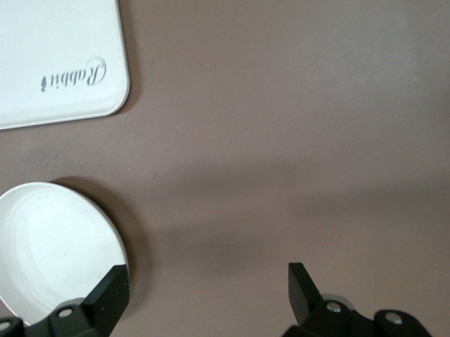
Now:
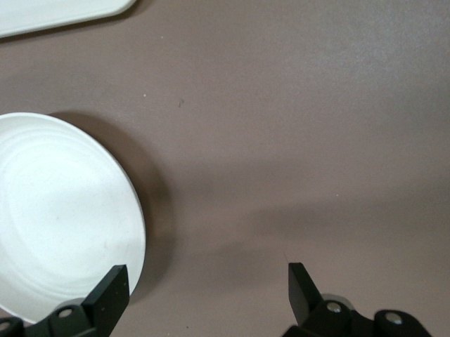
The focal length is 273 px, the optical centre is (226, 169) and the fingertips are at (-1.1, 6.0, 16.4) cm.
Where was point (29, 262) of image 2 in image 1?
[43, 286]
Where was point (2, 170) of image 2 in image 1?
[23, 221]
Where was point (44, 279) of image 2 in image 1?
[54, 299]
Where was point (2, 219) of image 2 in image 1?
[24, 254]
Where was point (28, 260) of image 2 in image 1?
[42, 284]
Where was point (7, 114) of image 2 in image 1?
[19, 186]
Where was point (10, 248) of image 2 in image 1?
[29, 275]
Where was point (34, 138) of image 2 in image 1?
[41, 198]
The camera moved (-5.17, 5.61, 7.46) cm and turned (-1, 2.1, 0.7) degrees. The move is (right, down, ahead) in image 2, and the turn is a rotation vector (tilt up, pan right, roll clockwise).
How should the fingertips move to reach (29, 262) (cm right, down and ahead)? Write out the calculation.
Same point in image 1: (43, 286)
Lens distortion: small
With the camera's turn undone = (43, 286) rotated by (1, -2.1, -0.7) degrees = (31, 286)
Disparity in y = 286 − 262 = 24 px
Pixels from centre = 286 − 169 = 117 px
Depth = (focal length × move down − pixels from centre × move ahead) / disparity = (273 × 5.61 − 117 × 7.46) / 24 = (1531.53 − 872.82) / 24 = 658.71 / 24 = 27.4 cm
Right of the camera ≈ -20.0 cm
Down from the camera ≈ 9.5 cm
Offset = (right, down, depth) − fingertips = (-20.0, 9.5, 27.4) − (-1.1, 6.0, 16.4) = (-18.9, 3.5, 11.0) cm
If I closed now, would that point be between the fingertips? no
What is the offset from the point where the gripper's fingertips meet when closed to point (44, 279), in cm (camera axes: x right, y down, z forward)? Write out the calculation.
Same point in image 1: (54, 299)
Lens distortion: small, but the point shifts too little to triangulate reliably
Depth by eye ≈ 26.6 cm
Right of the camera ≈ -18.0 cm
Down from the camera ≈ 10.8 cm
Offset = (right, down, depth) − fingertips = (-18.0, 10.8, 26.6) − (-1.1, 6.0, 16.4) = (-16.9, 4.8, 10.2) cm
If I closed now, would that point be between the fingertips? no
